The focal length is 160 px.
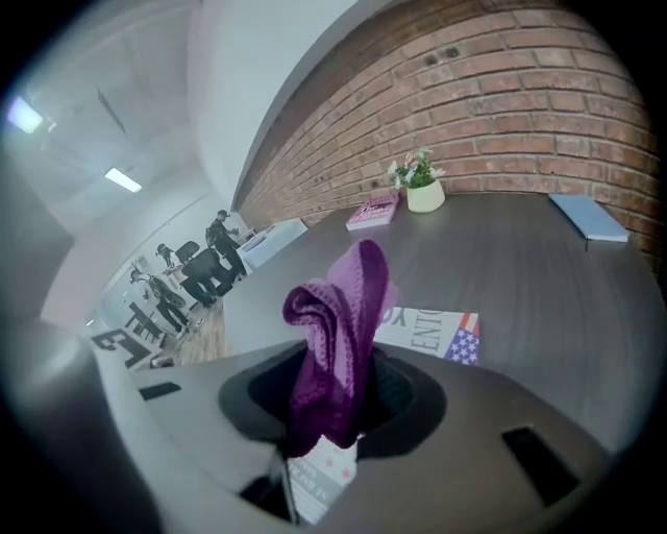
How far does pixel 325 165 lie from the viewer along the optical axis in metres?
0.789

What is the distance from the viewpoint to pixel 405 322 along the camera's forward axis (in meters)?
0.173

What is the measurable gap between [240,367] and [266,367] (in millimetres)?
12

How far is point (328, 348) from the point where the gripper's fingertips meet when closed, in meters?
0.030

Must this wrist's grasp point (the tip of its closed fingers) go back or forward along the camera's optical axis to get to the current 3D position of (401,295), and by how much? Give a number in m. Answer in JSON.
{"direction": "forward", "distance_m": 0.144}

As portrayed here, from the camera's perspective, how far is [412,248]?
0.333 meters

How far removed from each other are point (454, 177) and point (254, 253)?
1295 millimetres

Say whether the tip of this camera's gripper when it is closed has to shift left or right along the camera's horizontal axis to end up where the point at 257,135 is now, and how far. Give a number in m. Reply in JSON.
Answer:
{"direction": "left", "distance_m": 0.469}

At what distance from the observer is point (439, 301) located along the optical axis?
20.6cm

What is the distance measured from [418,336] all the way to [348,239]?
0.406m

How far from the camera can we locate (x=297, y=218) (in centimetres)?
139.9

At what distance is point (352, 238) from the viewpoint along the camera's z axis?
51.2 cm

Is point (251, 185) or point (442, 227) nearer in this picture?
point (442, 227)

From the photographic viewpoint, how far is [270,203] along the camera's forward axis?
1686 mm

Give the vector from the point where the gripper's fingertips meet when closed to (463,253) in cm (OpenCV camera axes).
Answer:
(25.6, -7.2, 14.1)

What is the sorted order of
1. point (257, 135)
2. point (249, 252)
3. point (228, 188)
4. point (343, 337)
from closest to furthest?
point (343, 337) → point (257, 135) → point (249, 252) → point (228, 188)

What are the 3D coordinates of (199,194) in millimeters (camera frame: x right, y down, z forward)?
(-3106, -1629, 2877)

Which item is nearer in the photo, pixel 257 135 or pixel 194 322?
pixel 257 135

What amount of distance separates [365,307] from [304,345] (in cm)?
4.4

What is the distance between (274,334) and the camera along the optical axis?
0.309 meters

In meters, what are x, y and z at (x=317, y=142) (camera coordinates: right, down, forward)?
(-0.077, -0.644, 0.712)

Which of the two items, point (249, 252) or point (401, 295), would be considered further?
point (249, 252)

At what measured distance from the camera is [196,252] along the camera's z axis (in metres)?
1.671

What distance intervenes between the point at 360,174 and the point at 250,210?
242.6 centimetres

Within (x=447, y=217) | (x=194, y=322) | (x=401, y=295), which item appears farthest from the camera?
(x=194, y=322)

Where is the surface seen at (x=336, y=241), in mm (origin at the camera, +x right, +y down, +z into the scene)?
(15, -79, 552)

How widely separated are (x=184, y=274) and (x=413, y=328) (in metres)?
2.493
